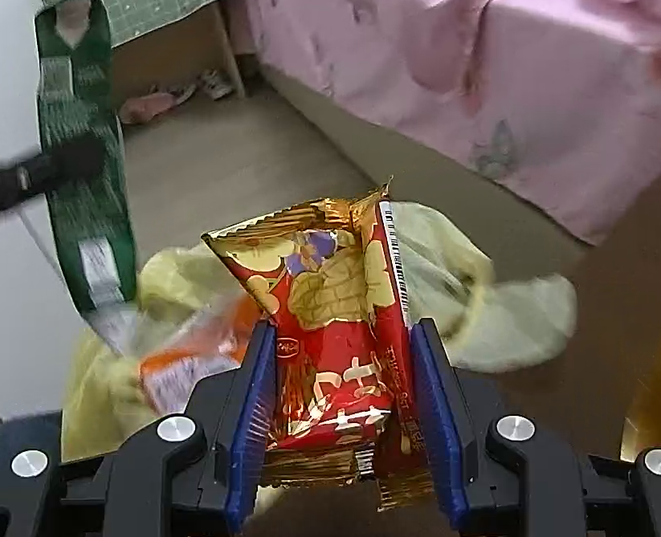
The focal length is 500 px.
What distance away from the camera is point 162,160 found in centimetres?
160.0

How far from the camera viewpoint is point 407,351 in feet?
0.378

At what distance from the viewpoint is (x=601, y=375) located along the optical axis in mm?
217

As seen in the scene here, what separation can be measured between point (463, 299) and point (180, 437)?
0.754 feet

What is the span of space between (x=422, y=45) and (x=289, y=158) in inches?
34.46

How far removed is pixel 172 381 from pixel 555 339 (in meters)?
0.231

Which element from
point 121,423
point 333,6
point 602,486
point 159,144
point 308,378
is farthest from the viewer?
point 159,144

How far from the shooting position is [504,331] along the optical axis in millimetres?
242

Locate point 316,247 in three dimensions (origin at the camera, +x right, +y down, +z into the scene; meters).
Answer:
(-0.004, -0.006, 0.136)

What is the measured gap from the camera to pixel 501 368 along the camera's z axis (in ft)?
0.758

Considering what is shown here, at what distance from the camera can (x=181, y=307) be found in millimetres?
351

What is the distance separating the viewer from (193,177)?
1.472 metres

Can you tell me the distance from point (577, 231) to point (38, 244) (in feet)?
2.674

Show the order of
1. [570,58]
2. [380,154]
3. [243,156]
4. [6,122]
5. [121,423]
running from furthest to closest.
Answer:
[243,156] → [380,154] → [6,122] → [570,58] → [121,423]

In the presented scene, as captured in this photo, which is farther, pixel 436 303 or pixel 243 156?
pixel 243 156

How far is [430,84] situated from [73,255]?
0.527 m

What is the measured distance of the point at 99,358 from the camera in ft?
1.030

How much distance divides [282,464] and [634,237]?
0.847 feet

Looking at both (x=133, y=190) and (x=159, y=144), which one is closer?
(x=133, y=190)

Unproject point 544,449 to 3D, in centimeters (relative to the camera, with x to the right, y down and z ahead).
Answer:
(3.3, 3.0, 7.0)

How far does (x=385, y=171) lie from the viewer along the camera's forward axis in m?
1.069

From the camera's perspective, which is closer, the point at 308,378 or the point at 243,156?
the point at 308,378

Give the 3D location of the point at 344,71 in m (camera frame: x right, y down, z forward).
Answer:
(0.028, -0.415, 0.995)
